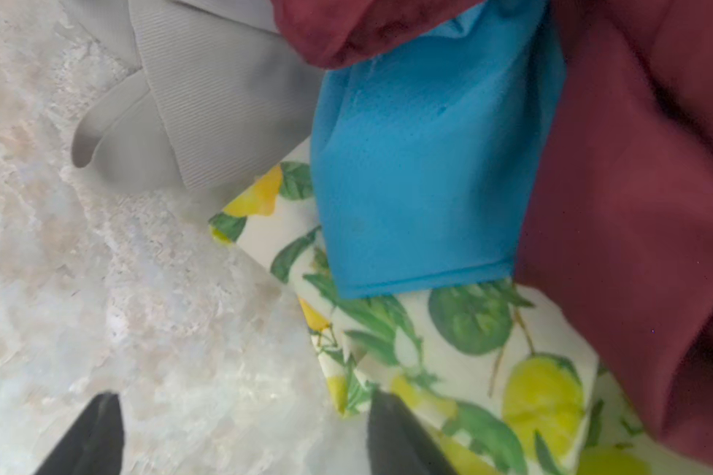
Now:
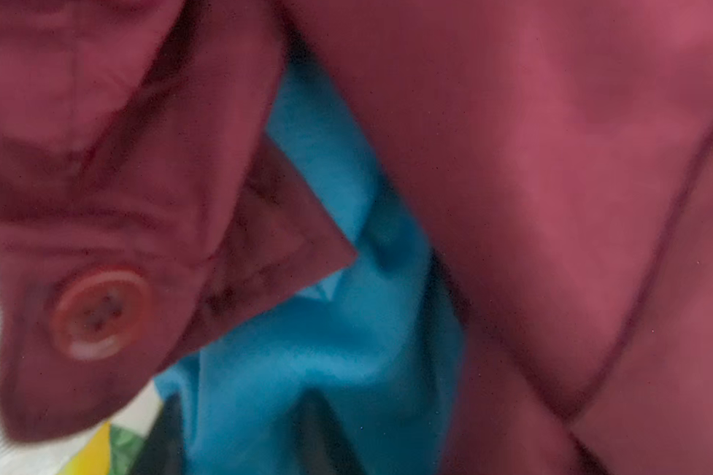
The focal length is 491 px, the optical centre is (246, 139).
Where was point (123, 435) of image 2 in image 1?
[291, 165]
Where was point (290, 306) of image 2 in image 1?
[434, 37]
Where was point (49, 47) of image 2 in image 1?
out of view
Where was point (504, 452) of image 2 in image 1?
[593, 95]
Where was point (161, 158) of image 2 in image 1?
out of view
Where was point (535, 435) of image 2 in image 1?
[617, 76]
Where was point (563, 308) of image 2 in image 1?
out of view
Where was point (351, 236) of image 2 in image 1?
out of view
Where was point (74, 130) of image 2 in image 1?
out of view
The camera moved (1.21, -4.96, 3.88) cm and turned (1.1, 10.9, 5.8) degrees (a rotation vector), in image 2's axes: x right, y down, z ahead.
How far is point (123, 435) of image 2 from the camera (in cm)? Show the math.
Match in image 1: (291, 165)
Lens distortion: small, but non-square pixels can throw off triangulation
Depth ≈ 10.5 cm
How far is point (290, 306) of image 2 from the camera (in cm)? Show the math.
Match in image 1: (434, 37)
Lens distortion: small, but non-square pixels can throw off triangulation
Depth ≈ 8.2 cm
